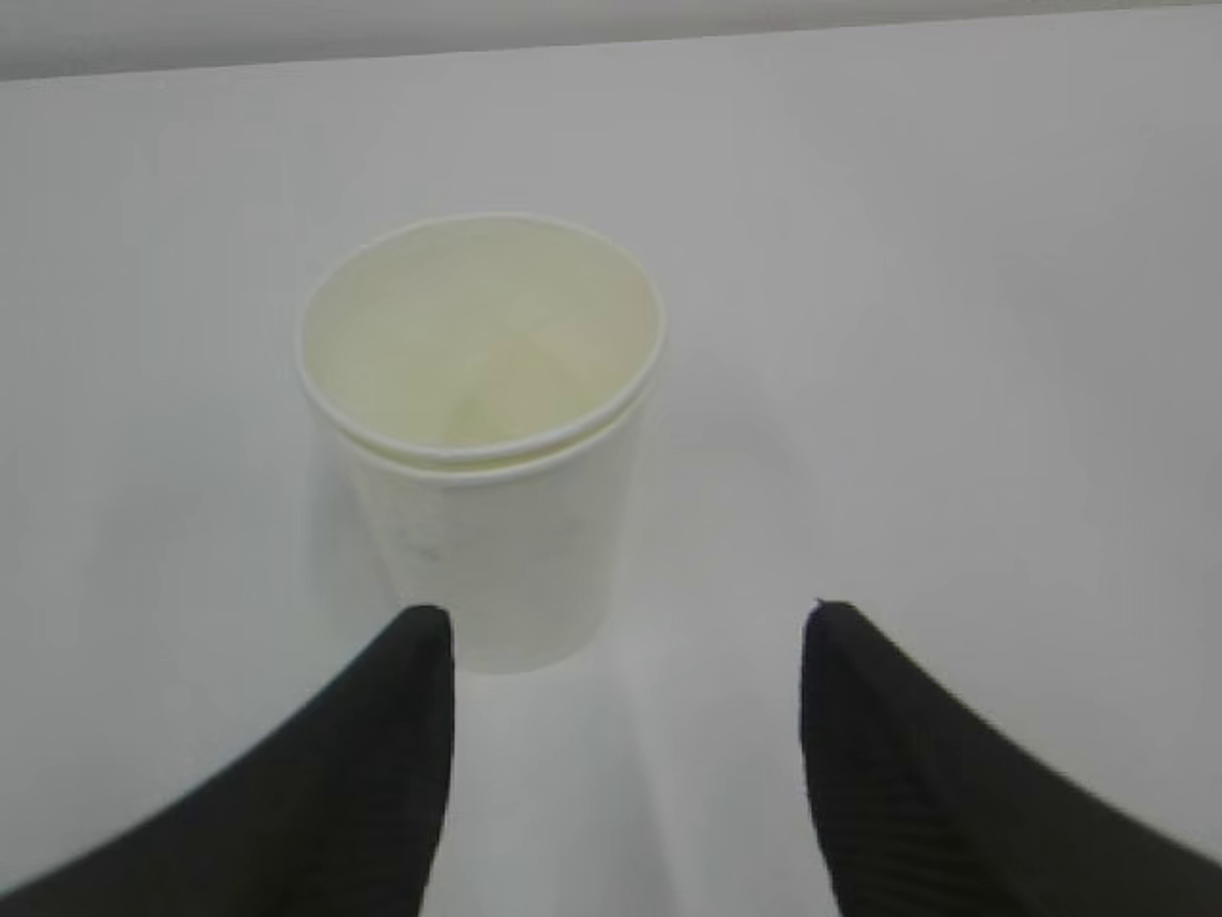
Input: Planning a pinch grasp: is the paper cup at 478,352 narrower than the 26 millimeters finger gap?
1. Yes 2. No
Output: 2
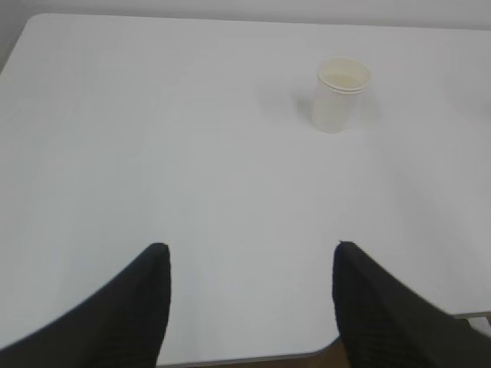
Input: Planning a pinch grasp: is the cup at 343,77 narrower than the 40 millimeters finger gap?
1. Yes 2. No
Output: 2
